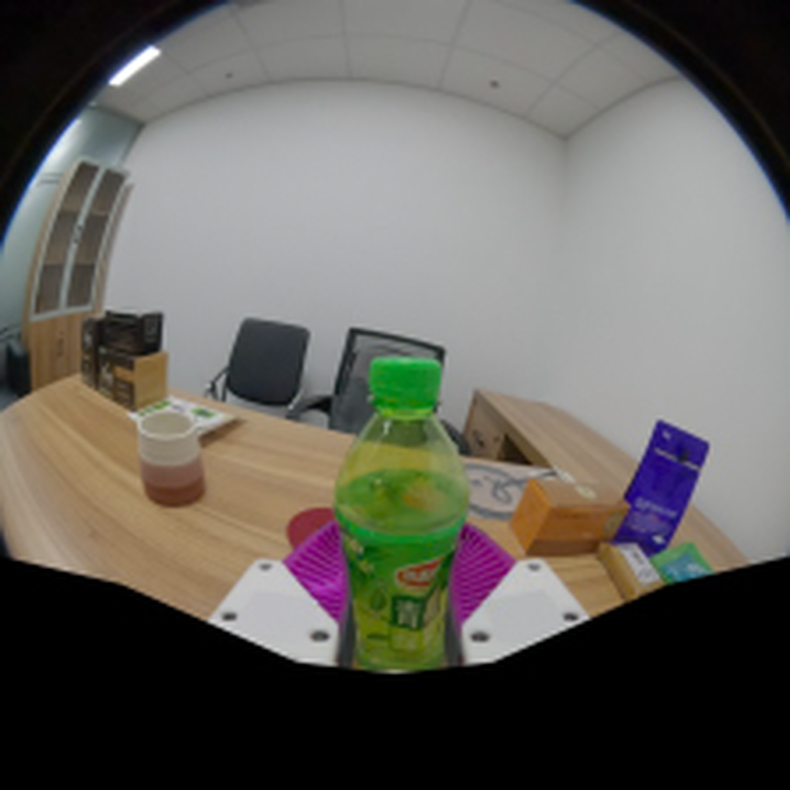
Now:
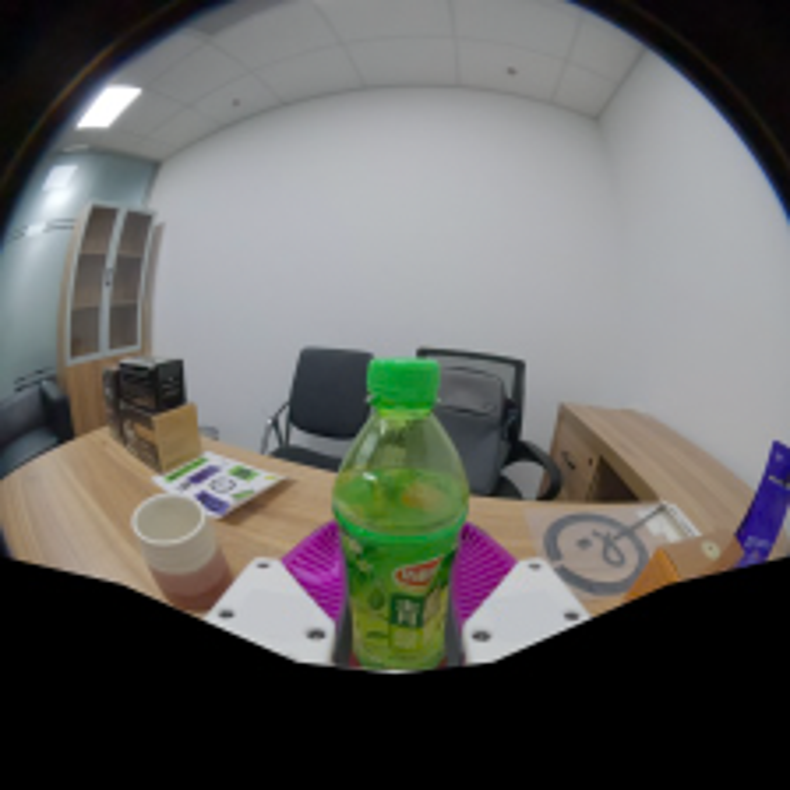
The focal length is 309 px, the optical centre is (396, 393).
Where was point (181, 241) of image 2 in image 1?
[146, 205]
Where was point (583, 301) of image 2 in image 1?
[510, 302]
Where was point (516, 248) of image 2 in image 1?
[454, 248]
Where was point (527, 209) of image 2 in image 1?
[471, 214]
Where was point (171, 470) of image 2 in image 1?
[142, 408]
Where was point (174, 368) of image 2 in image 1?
[155, 320]
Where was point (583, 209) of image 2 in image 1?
[526, 220]
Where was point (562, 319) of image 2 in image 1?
[487, 315]
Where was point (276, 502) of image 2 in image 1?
[233, 434]
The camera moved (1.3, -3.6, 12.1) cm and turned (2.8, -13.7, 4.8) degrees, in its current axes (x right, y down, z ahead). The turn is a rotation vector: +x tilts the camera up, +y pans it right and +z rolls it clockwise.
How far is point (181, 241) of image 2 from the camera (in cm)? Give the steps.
In image 1: (146, 205)
Lens distortion: too large to triangulate
Depth by eye ≈ 159.0 cm
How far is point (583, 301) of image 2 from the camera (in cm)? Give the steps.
In image 1: (510, 302)
Lens distortion: too large to triangulate
Depth by eye ≈ 123.0 cm
